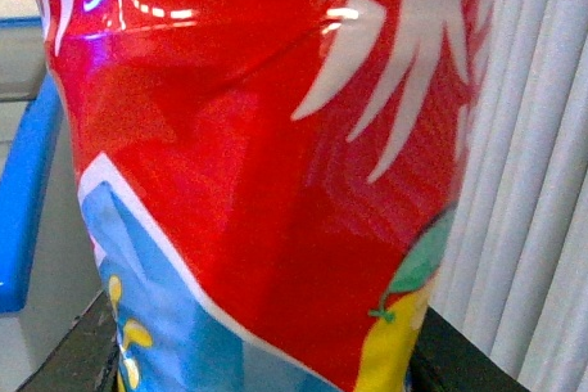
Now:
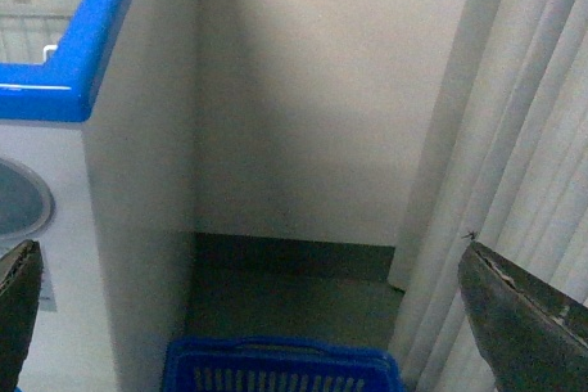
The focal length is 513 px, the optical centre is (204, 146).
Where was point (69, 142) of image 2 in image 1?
[9, 328]
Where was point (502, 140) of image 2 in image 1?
hidden
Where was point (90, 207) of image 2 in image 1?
hidden
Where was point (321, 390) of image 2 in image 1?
out of view
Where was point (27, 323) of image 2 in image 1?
on the gripper
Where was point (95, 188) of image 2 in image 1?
[36, 362]
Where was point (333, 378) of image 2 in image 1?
out of view
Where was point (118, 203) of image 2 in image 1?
hidden
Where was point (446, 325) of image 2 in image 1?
hidden
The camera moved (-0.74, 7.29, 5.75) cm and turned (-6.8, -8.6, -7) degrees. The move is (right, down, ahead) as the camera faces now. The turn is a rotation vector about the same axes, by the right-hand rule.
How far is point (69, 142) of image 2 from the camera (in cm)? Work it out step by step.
In image 1: (9, 328)
Lens distortion: small
Corrected for the turn = (9, 328) rotated by (6.8, 8.6, 7) degrees = (82, 237)
Disparity in y = 237 - 142 = 95 px
Pixels from centre = 237 - 146 = 91 px
Depth = (focal length * move down - pixels from centre * move ahead) / disparity = (513 * 7.29 - 91 * 5.75) / 95 = (3739.77 - 523.25) / 95 = 3216.52 / 95 = 33.9 cm
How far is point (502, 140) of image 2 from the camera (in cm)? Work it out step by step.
In image 1: hidden, so can't triangulate
Depth: about 64.0 cm
